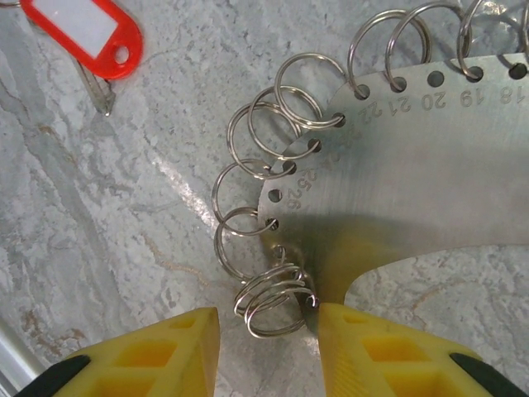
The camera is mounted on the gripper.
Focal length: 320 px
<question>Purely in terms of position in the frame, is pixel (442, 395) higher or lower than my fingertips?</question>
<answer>Lower.</answer>
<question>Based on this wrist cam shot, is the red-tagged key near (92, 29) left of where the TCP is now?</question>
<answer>Yes.</answer>
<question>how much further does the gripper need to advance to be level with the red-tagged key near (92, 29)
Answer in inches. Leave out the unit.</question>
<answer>2.0</answer>
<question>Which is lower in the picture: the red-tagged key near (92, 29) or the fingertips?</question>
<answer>The fingertips.</answer>
